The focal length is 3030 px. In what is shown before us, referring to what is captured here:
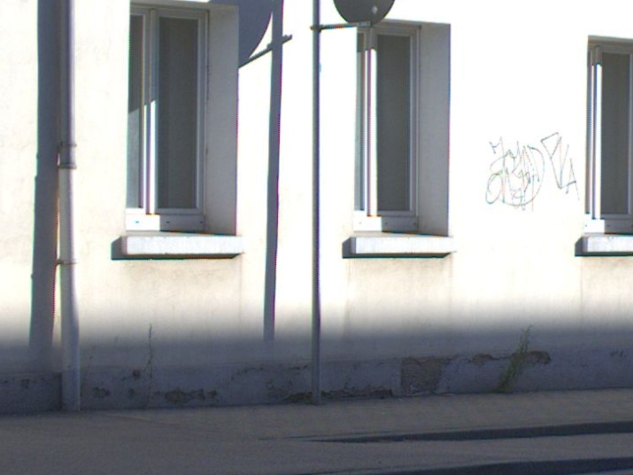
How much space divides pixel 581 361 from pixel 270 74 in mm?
3910

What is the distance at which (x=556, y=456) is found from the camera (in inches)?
692

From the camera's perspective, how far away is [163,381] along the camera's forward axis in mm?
19770

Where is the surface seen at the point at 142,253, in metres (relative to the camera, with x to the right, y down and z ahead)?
(-1.13, 0.10, 19.70)

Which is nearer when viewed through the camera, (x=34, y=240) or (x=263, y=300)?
(x=34, y=240)

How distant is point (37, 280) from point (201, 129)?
2.26 meters

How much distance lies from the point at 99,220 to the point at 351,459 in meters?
3.40

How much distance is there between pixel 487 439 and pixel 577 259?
161 inches

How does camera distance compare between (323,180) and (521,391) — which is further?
(521,391)

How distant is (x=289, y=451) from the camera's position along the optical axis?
56.0 ft

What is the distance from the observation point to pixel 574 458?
17.1m

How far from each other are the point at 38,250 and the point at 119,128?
1047 millimetres

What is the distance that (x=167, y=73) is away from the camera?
797 inches

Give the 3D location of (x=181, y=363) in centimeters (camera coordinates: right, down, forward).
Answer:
(-88, 82, 1991)

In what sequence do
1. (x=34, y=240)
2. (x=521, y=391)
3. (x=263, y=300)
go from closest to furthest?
(x=34, y=240) < (x=263, y=300) < (x=521, y=391)

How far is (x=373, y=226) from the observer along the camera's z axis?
21312mm

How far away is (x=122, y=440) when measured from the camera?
17244mm

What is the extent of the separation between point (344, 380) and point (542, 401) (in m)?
1.75

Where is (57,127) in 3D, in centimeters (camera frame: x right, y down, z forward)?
(-161, -68, 1915)

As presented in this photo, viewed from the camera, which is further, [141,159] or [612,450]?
[141,159]

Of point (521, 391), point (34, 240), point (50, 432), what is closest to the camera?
point (50, 432)

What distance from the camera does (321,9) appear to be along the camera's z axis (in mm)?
20856

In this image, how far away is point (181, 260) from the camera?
65.5 feet
